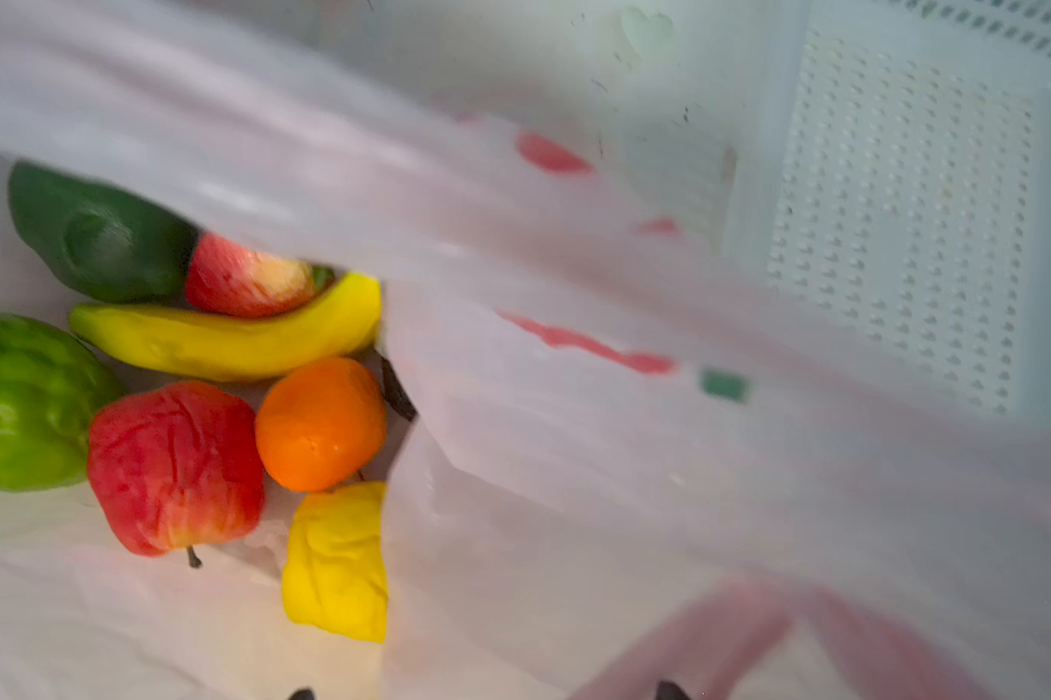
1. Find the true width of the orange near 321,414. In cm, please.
About 5.4 cm
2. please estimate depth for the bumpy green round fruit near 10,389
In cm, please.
About 19.7 cm
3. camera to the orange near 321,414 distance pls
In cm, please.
About 21.0 cm
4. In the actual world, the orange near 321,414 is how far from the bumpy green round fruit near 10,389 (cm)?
About 11.7 cm
